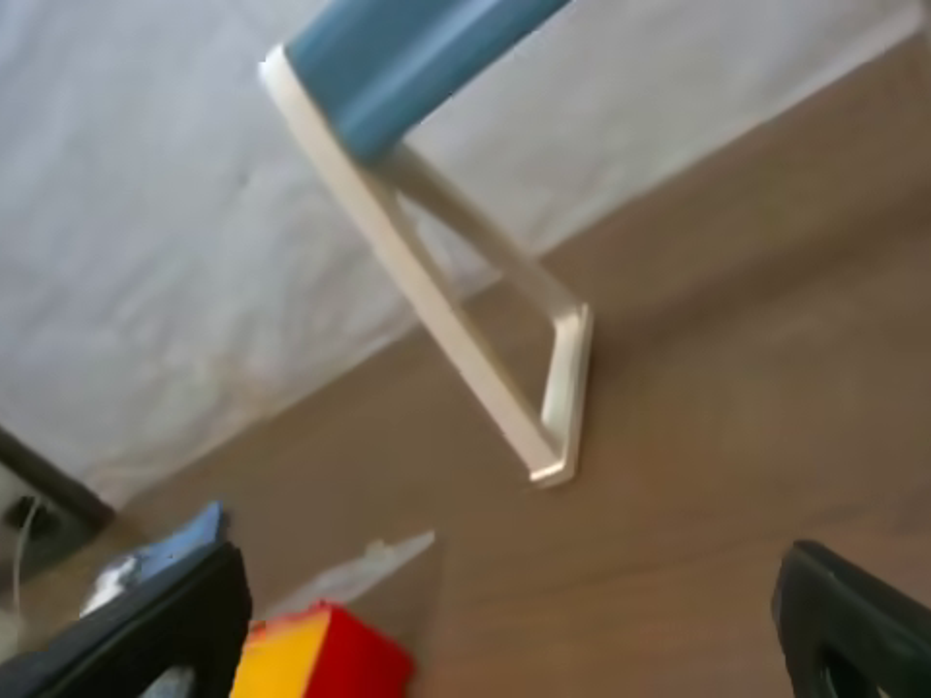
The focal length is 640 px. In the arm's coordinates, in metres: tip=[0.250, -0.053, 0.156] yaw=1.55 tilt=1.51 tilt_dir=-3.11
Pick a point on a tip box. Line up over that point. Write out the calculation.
Tip box: pixel (336, 654)
Where the gripper would land: below the image
Offset right in the image ≈ -0.211 m
Offset up in the image ≈ 0.121 m
Image right, in the arm's axes = (cos(yaw), sin(yaw)) = (cos(1.55), sin(1.55)) = (0.021, 1.000)
Image up, in the arm's axes = (-sin(yaw), cos(yaw)) = (-1.000, 0.021)
Move = offset right × image right + offset up × image up = -0.211 × (0.021, 1.000) + 0.121 × (-1.000, 0.021) = (-0.125, -0.208) m
Goal = tip + move = (0.250, -0.053) + (-0.125, -0.208) = (0.125, -0.261) m
Distance to move = √((-0.125)² + (-0.208)²) = 0.243 m
Lined up before moving (within 0.02 m)? 0.243 ≥ 0.02, so no
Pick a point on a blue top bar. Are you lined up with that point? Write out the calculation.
Blue top bar: pixel (402, 59)
Where the gripper would land: below the image
Offset right in the image ≈ -0.027 m
Offset up in the image ≈ 0.268 m
Image right, in the arm's axes = (cos(yaw), sin(yaw)) = (cos(1.55), sin(1.55)) = (0.021, 1.000)
Image up, in the arm's axes = (-sin(yaw), cos(yaw)) = (-1.000, 0.021)
Move = offset right × image right + offset up × image up = -0.027 × (0.021, 1.000) + 0.268 × (-1.000, 0.021) = (-0.269, -0.021) m
Goal = tip + move = (0.250, -0.053) + (-0.269, -0.021) = (-0.019, -0.074) m
Distance to move = √((-0.269)² + (-0.021)²) = 0.270 m
Lined up (within 0.02 m)? 0.270 ≥ 0.02, so no
